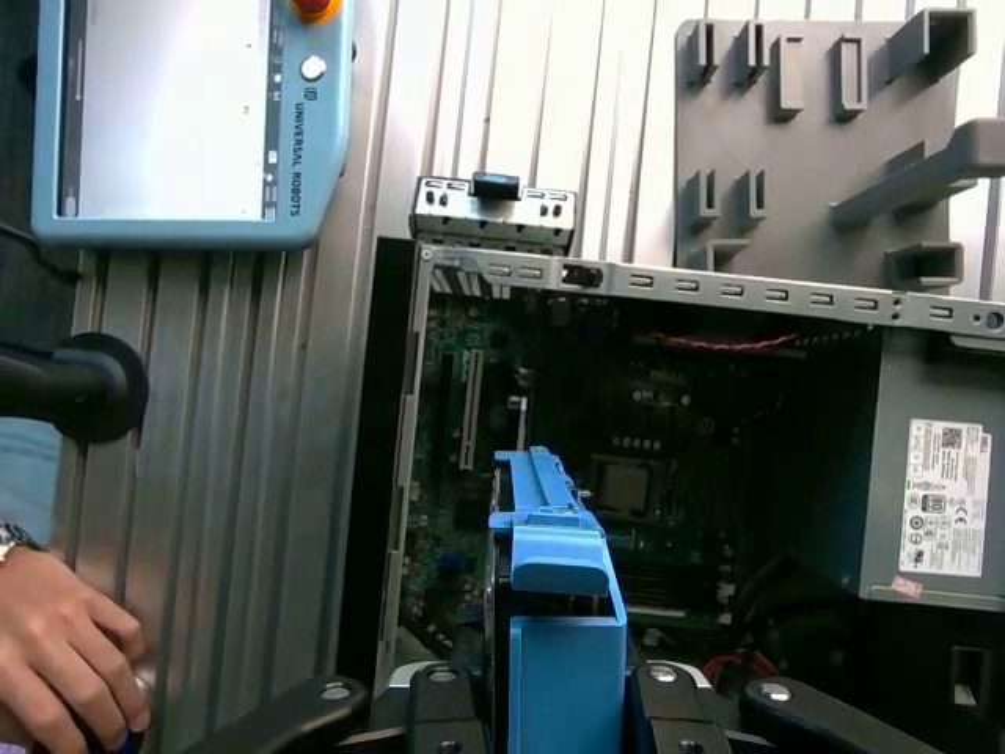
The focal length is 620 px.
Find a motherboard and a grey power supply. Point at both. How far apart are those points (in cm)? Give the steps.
Motherboard: at (628, 426), depth ≈ 44.9 cm
Grey power supply: at (927, 473), depth ≈ 31.2 cm
Difference across the image ≈ 12.5 cm
Depth difference = 44.9 − 31.2 = 13.7 cm
Straight-line distance = √(difference across the image² + depth difference²) = √(12.5² + 13.7²) = 18.5 cm
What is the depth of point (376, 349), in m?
0.296
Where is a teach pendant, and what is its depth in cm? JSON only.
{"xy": [190, 110], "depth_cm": 44.1}
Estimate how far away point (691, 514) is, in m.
0.450
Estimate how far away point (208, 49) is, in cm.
44.2
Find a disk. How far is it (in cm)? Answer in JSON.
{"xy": [553, 550], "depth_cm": 11.1}
